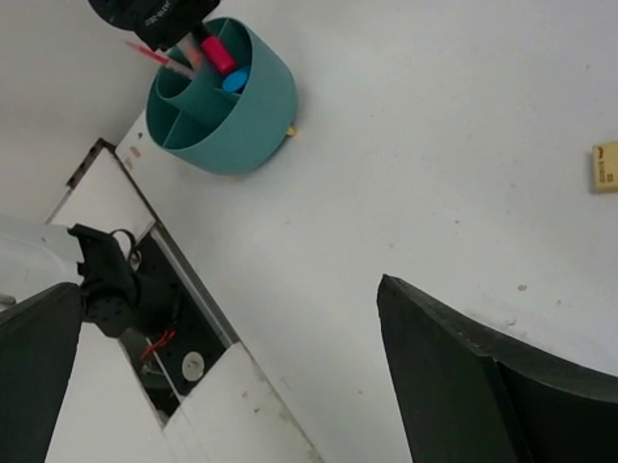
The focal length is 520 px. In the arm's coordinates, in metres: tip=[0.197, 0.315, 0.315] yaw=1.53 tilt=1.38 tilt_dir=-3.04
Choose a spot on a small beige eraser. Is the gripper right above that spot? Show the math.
Small beige eraser: at (613, 156)
Spot straight below the gripper: (497, 398)
Offset right in the image ≈ 0.110 m
Offset up in the image ≈ 0.145 m
Image right, in the arm's axes = (cos(yaw), sin(yaw)) = (cos(1.53), sin(1.53)) = (0.041, 0.999)
Image up, in the arm's axes = (-sin(yaw), cos(yaw)) = (-0.999, 0.041)
Move = offset right × image right + offset up × image up = 0.110 × (0.041, 0.999) + 0.145 × (-0.999, 0.041) = (-0.140, 0.116) m
New position = tip + move = (0.197, 0.315) + (-0.140, 0.116) = (0.057, 0.431) m
Distance to move = √((-0.140)² + 0.116²) = 0.182 m
Lined up (within 0.02 m)? 0.182 ≥ 0.02, so no
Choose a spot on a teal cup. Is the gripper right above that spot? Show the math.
Teal cup: at (225, 132)
Spot straight below the gripper: (497, 398)
Offset right in the image ≈ -0.163 m
Offset up in the image ≈ 0.240 m
Image right, in the arm's axes = (cos(yaw), sin(yaw)) = (cos(1.53), sin(1.53)) = (0.041, 0.999)
Image up, in the arm's axes = (-sin(yaw), cos(yaw)) = (-0.999, 0.041)
Move = offset right × image right + offset up × image up = -0.163 × (0.041, 0.999) + 0.240 × (-0.999, 0.041) = (-0.246, -0.153) m
New position = tip + move = (0.197, 0.315) + (-0.246, -0.153) = (-0.049, 0.162) m
Distance to move = √((-0.246)² + (-0.153)²) = 0.290 m
Lined up (within 0.02 m)? 0.290 ≥ 0.02, so no
